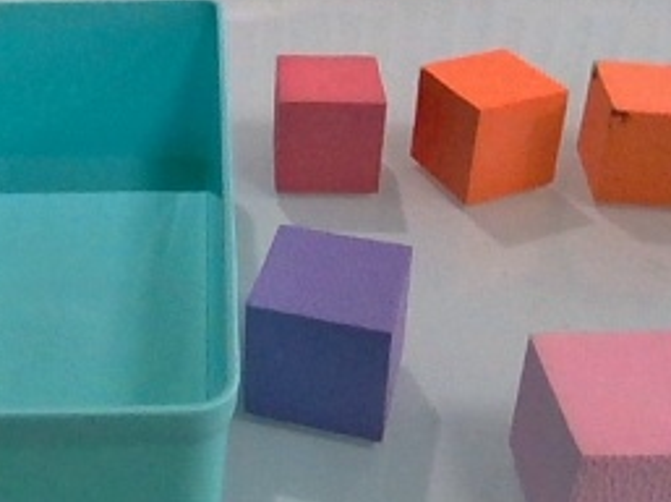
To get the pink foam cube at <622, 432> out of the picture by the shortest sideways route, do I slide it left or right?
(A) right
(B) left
A

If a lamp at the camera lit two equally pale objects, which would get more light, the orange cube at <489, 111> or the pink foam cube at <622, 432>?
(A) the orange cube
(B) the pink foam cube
B

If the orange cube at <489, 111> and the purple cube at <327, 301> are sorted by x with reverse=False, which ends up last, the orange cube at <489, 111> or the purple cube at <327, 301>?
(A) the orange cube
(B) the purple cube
A

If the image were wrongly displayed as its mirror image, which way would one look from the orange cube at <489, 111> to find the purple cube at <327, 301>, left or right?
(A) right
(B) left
A

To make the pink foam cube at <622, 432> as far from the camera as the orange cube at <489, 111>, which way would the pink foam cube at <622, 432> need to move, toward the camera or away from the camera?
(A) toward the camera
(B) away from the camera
B

